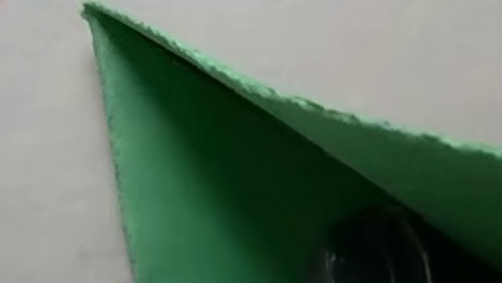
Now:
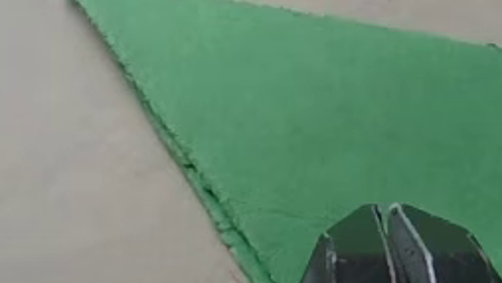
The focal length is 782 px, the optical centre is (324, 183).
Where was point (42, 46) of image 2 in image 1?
[40, 82]
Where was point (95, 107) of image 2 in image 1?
[69, 162]
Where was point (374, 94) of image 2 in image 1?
hidden
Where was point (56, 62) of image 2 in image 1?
[47, 102]
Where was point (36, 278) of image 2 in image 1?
out of view
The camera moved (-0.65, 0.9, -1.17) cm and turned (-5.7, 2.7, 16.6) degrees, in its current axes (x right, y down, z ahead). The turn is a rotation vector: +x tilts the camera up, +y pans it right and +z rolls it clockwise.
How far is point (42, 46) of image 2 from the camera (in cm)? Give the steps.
In image 1: (40, 82)
Lens distortion: small
Without the rotation = (40, 82) rotated by (5.7, -2.7, -16.6) degrees = (-35, 94)
Shift in x = -35 - 42 = -77 px
Pixels from centre = -35 - 324 = -359 px
Depth = (focal length * move right - pixels from centre * move ahead) / shift = (782 * (-0.65) - (-359) * (-1.17)) / (-77) = (-508.3 - 420.03) / (-77) = -928.33 / (-77) = 12.1 cm
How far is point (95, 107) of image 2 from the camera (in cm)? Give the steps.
In image 1: (69, 162)
Lens distortion: small
Without the rotation = (69, 162) rotated by (5.7, -2.7, -16.6) degrees = (21, 165)
Shift in x = 21 - 95 = -74 px
Pixels from centre = 21 - 324 = -303 px
Depth = (focal length * move right - pixels from centre * move ahead) / shift = (782 * (-0.65) - (-303) * (-1.17)) / (-74) = (-508.3 - 354.51) / (-74) = -862.81 / (-74) = 11.7 cm
